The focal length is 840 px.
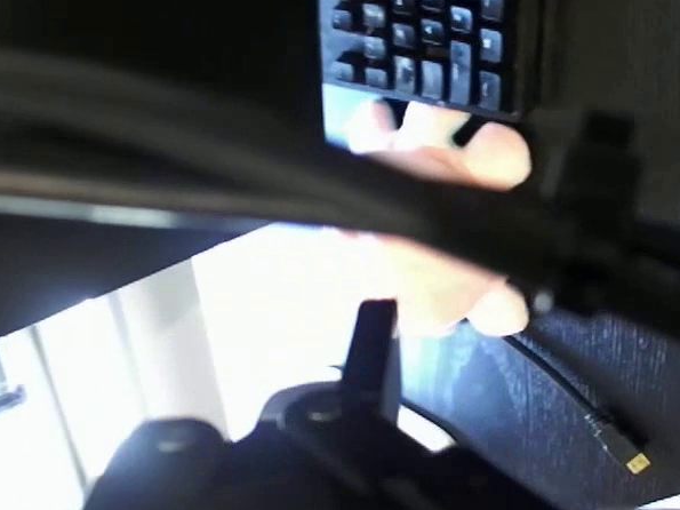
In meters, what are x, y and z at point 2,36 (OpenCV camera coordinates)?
(-0.129, -0.086, 0.354)

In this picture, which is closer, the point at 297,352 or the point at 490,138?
the point at 490,138

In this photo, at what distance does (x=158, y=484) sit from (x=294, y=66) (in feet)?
1.224

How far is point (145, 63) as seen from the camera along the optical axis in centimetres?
39.8

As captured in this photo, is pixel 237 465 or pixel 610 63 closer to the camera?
pixel 237 465

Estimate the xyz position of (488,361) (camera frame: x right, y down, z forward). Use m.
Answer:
(0.109, 0.079, 0.607)

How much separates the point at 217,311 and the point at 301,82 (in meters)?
0.402

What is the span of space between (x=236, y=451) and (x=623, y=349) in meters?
0.447

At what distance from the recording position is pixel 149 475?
106 millimetres

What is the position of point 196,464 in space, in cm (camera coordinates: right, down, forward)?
(-1.7, 2.6, 10.8)

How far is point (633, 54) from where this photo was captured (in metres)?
0.435

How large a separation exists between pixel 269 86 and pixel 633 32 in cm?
19.5

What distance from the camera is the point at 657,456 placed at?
532mm

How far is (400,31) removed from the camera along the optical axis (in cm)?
48.6

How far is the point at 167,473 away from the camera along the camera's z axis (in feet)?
0.346

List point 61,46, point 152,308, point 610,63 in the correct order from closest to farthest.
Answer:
1. point 61,46
2. point 610,63
3. point 152,308

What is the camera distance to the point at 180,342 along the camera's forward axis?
2.925 feet

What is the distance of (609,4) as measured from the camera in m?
0.433

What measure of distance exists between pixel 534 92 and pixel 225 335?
0.448 meters

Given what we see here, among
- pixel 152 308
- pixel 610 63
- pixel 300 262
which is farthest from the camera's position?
pixel 152 308

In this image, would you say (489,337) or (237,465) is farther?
(489,337)

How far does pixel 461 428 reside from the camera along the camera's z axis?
0.656 meters

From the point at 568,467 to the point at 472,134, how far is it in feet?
0.838
